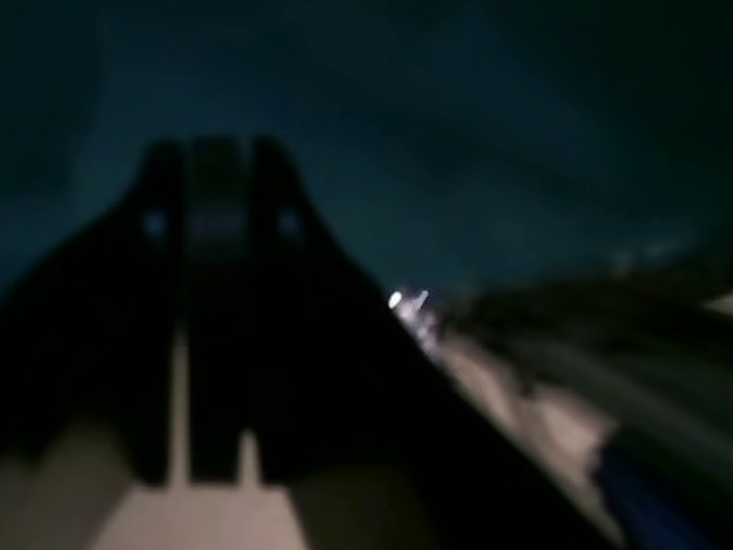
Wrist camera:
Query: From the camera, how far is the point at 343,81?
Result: About 16.2 cm
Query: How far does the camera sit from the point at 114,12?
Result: About 15.1 cm
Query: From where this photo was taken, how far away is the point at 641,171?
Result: About 17.8 cm
